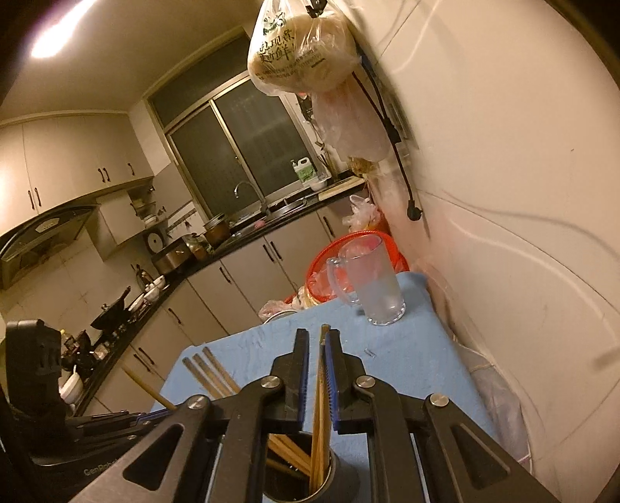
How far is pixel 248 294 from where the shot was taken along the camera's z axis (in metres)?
1.681

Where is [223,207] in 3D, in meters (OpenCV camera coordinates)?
(-0.822, -0.606, 2.031)

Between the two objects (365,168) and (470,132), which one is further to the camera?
(365,168)

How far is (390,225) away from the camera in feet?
3.687

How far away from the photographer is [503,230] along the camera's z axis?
0.230 metres

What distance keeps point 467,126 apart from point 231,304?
5.845ft

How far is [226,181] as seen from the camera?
1.923 metres

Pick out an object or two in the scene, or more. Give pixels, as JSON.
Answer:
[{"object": "cup", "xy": [341, 478]}]

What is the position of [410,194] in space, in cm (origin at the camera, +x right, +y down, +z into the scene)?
(23.6, -19.2, 52.3)

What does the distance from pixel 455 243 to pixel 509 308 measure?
189 millimetres

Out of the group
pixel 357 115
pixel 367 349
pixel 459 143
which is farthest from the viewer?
pixel 357 115

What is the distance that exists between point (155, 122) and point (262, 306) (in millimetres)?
2035

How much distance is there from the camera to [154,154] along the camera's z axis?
167.5 centimetres

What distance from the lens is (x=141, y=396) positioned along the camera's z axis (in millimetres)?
878

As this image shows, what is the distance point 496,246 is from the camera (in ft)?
0.859

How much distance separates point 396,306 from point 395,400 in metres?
0.359

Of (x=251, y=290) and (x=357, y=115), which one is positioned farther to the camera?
(x=251, y=290)

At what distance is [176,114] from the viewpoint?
1586 millimetres
